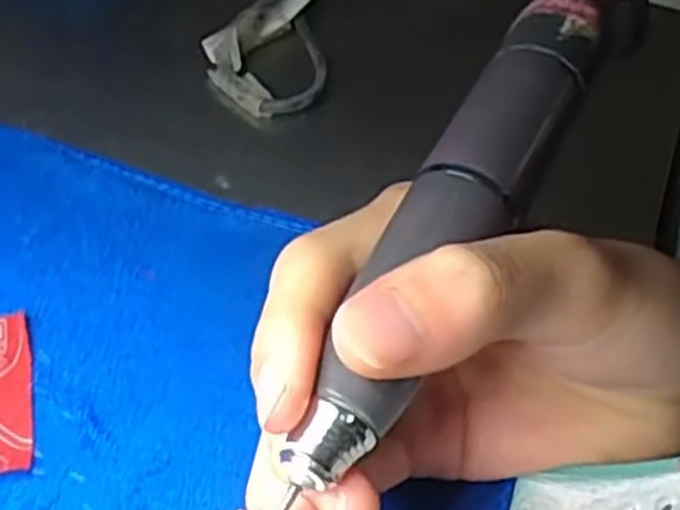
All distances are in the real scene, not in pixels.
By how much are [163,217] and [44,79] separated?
105mm

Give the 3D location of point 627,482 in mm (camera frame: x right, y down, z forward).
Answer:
(74, 59, 224)

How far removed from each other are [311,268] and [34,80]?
224mm

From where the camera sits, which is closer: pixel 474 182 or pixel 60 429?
pixel 474 182

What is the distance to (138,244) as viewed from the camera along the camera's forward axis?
0.296m

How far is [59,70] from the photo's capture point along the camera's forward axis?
0.369 meters

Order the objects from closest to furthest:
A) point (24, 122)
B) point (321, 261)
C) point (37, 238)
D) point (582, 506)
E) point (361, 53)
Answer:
1. point (321, 261)
2. point (582, 506)
3. point (37, 238)
4. point (24, 122)
5. point (361, 53)

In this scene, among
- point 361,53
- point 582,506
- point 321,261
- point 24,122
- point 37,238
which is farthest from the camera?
point 361,53

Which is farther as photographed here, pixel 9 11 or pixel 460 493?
pixel 9 11

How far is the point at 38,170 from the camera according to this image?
0.319 metres

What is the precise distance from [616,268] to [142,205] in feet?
0.573

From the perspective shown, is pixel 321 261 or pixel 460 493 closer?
pixel 321 261

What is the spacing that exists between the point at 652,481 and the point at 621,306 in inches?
2.17

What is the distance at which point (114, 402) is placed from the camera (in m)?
0.252

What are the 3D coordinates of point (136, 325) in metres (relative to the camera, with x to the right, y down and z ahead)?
(-0.065, 0.023, 0.273)

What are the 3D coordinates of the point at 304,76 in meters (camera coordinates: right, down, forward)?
(-0.014, -0.073, 0.356)

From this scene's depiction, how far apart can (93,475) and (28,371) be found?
42 mm

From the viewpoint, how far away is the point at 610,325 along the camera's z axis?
192 millimetres

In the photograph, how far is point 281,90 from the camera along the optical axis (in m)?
0.348

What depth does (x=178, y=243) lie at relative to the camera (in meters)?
0.297

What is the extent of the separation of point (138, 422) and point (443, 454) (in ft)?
0.291

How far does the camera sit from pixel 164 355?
0.874ft

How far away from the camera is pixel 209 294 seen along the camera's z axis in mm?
282
